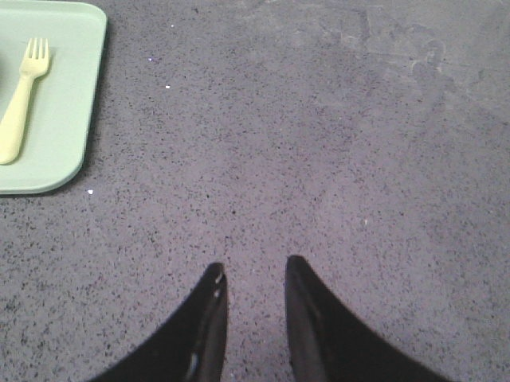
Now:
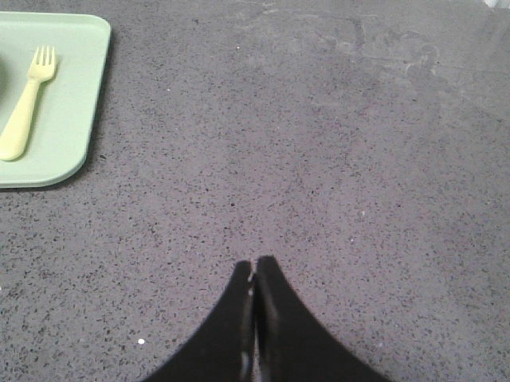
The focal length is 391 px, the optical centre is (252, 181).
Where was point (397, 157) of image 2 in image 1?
[400, 162]
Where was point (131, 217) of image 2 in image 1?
[130, 225]
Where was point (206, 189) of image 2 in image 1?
[207, 196]
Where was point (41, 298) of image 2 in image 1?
[40, 310]
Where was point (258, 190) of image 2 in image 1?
[260, 197]
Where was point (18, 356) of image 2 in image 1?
[18, 372]
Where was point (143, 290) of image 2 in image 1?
[143, 302]
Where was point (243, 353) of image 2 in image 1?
on the gripper
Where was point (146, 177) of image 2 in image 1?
[145, 182]
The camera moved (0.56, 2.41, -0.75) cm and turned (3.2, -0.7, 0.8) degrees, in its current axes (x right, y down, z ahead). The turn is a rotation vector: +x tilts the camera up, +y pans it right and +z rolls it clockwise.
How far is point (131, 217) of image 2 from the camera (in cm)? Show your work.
In image 1: (130, 225)
Lens distortion: small
Without the rotation = (130, 225) rotated by (-3.2, 0.7, -0.8) degrees = (135, 249)
Disparity in y = 249 - 217 = 32 px
Pixels from centre = 249 - 181 = 68 px
Depth = (focal length * move down - pixels from centre * move ahead) / disparity = (391 * 2.41 - 68 * (-0.75)) / 32 = (942.31 - (-51)) / 32 = 993.31 / 32 = 31.0 cm
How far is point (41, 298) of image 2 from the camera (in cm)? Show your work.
In image 1: (40, 310)
Lens distortion: small
Without the rotation = (40, 310) rotated by (-3.2, 0.7, -0.8) degrees = (44, 337)
Disparity in y = 337 - 298 = 39 px
Pixels from centre = 337 - 181 = 156 px
Depth = (focal length * move down - pixels from centre * move ahead) / disparity = (391 * 2.41 - 156 * (-0.75)) / 39 = (942.31 - (-117)) / 39 = 1059.31 / 39 = 27.2 cm
